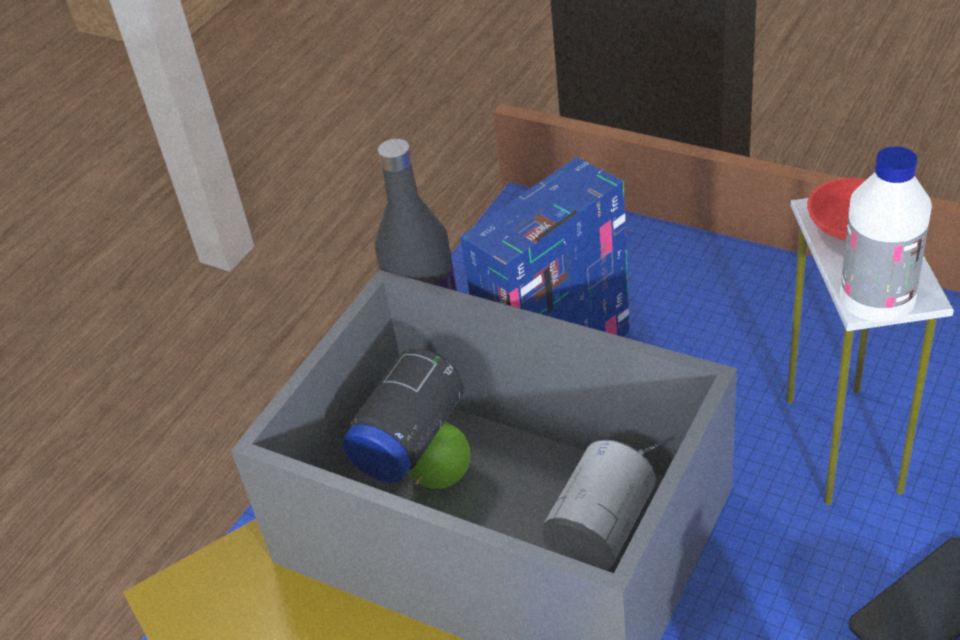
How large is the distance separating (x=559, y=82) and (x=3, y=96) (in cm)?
193.9

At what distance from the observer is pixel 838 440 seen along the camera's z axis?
3.849 feet

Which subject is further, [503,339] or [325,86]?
[325,86]

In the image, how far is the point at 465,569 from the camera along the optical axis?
108.5 cm

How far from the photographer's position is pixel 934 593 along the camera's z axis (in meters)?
1.145

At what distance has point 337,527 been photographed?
1145 millimetres

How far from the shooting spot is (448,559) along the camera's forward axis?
1087mm

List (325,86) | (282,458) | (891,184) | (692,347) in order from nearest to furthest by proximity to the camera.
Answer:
(891,184), (282,458), (692,347), (325,86)

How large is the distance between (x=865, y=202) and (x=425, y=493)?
1.772 ft

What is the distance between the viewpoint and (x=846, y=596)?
116.2cm

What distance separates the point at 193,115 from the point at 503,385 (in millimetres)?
1569

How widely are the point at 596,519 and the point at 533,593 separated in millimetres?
131

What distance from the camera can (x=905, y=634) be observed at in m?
1.119

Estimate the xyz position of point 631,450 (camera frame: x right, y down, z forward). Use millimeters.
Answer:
(145, 124, 1217)

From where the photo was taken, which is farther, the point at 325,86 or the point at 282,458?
the point at 325,86

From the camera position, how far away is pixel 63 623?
7.431 ft

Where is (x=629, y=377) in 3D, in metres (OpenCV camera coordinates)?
(0.141, 0.054, 1.206)
